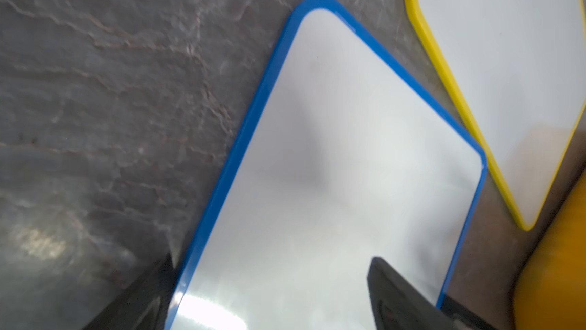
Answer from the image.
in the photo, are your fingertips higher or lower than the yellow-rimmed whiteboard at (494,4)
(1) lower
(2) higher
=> 1
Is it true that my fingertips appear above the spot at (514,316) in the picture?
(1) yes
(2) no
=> 1
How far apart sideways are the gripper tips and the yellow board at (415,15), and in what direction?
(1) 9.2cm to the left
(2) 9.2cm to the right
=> 2
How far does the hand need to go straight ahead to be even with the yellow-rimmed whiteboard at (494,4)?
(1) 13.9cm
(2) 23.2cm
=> 1
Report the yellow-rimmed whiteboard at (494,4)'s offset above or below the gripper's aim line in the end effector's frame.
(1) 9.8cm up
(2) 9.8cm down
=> 1
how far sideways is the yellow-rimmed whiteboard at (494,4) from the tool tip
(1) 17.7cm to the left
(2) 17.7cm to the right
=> 2
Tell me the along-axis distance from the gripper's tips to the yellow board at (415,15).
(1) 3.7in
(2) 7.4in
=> 1
